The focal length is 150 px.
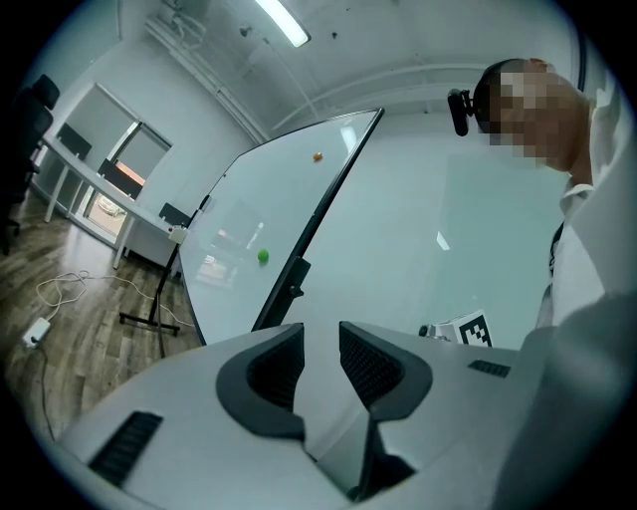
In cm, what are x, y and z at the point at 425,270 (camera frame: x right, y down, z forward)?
(55.1, 9.4, 69.2)

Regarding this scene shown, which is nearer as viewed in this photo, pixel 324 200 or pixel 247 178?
pixel 324 200

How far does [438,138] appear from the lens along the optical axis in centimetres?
98.0

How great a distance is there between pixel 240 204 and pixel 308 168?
12.55 inches

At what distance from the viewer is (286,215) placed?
1.163 feet

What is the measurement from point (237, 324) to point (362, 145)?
1.757 feet

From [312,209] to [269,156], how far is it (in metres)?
0.545

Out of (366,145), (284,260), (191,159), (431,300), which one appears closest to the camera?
(284,260)

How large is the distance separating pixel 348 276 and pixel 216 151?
296.6 cm

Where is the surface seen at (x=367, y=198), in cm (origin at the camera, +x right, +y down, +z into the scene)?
(37.4, -42.6, 112.1)

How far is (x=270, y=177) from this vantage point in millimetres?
508

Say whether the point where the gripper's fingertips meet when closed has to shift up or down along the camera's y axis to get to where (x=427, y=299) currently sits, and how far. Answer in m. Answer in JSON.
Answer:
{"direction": "down", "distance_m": 0.178}

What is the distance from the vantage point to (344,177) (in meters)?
0.326

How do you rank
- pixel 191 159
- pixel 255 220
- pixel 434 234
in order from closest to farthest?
pixel 255 220, pixel 434 234, pixel 191 159

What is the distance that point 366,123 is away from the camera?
0.385 metres

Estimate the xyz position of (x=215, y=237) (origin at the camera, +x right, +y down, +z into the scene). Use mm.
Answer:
(-431, -61, 543)

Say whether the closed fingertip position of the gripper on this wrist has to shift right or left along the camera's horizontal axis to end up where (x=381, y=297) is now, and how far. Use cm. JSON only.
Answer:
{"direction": "right", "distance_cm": 32.4}

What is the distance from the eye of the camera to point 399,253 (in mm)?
814

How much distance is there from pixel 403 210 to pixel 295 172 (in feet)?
2.616

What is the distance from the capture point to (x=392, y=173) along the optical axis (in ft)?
3.608

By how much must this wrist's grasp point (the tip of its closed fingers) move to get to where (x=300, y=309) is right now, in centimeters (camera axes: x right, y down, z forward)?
(-14.7, 33.6, 87.6)

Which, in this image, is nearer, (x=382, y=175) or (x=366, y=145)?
(x=382, y=175)

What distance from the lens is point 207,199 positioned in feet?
2.906

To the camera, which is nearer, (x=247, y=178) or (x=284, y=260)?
(x=284, y=260)

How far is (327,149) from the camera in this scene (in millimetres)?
403

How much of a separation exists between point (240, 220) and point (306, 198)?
27.6 centimetres

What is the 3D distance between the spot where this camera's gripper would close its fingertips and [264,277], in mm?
227
